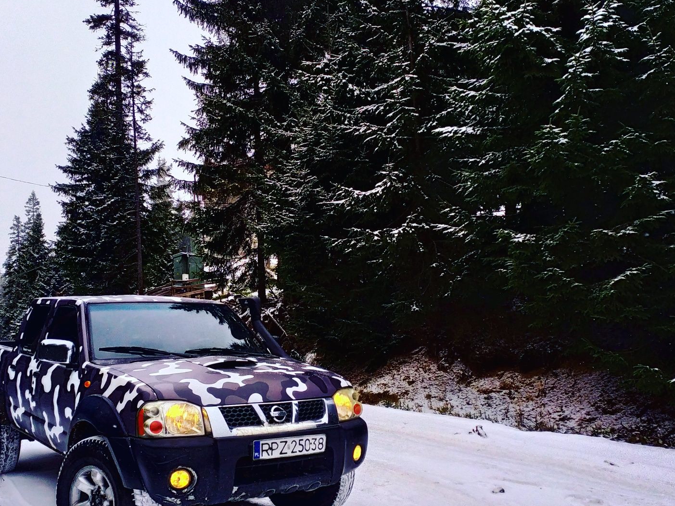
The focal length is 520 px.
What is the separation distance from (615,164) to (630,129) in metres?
0.49

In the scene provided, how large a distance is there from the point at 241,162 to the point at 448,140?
11.5m

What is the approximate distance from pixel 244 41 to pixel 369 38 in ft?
28.2

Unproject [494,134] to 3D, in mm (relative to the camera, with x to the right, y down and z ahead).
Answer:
(2676, -2003, 9220)

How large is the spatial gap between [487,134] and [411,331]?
529 cm

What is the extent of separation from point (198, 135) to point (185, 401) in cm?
1836

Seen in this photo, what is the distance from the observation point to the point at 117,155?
2893cm

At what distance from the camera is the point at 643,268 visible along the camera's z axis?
7.16 meters

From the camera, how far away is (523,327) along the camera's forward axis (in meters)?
10.9

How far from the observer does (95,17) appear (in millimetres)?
32014

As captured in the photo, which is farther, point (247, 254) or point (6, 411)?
point (247, 254)

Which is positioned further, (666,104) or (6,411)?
(666,104)

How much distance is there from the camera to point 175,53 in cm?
2155

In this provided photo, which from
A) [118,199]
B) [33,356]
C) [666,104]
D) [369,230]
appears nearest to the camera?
[33,356]

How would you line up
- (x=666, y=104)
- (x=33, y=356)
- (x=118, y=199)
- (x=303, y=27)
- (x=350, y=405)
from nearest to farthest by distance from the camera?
1. (x=350, y=405)
2. (x=33, y=356)
3. (x=666, y=104)
4. (x=303, y=27)
5. (x=118, y=199)

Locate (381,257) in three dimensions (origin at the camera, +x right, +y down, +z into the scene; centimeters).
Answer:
(95, 11, 1144)

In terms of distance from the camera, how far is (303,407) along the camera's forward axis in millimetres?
3495

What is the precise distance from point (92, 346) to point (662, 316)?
291 inches

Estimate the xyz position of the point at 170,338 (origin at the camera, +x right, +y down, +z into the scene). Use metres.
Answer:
(-1.44, 0.74, 4.34)

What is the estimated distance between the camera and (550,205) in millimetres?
9298

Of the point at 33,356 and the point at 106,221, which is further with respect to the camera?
the point at 106,221

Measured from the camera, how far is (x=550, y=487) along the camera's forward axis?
5.23 m

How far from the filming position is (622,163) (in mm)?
7694
